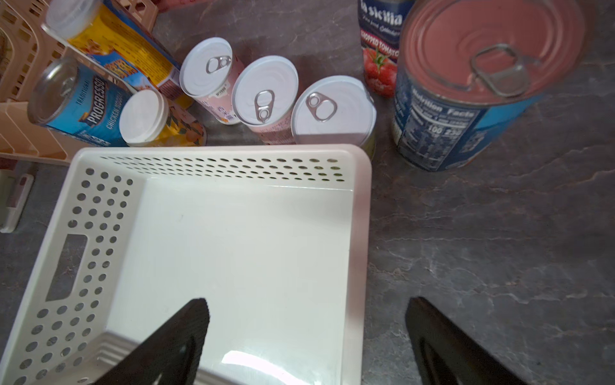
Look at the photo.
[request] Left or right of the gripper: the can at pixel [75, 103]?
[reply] Left.
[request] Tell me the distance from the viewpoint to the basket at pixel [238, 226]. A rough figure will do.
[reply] ~10 in.
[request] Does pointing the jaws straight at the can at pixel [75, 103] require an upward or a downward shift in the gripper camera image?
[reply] Up.
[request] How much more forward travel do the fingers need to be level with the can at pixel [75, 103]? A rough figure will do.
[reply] ~8 in.
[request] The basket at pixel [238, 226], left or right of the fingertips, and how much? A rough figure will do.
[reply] 3 in left.
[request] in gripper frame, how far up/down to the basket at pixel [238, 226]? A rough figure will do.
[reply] 3 in down.
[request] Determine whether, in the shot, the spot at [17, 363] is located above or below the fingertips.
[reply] Below.
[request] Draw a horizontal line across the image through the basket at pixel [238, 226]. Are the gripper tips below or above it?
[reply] Below.
